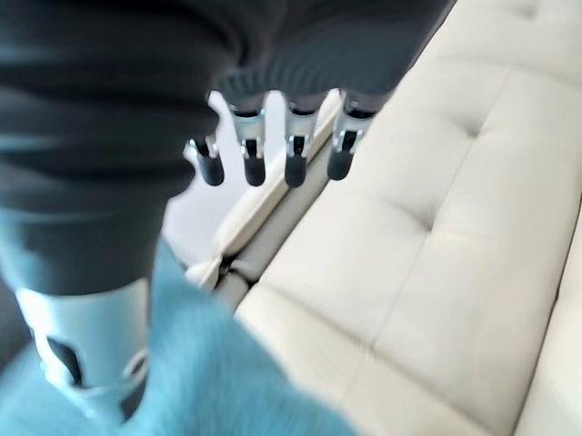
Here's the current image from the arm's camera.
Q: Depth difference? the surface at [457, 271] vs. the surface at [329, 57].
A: 34.0 cm
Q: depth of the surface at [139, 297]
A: 6.5 cm
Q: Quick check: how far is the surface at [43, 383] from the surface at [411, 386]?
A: 37.2 cm
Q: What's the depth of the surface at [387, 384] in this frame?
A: 35.4 cm
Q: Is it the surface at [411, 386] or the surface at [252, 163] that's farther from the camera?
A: The surface at [411, 386]
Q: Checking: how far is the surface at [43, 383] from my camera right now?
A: 11.4 cm
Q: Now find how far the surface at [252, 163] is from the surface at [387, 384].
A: 32.7 cm
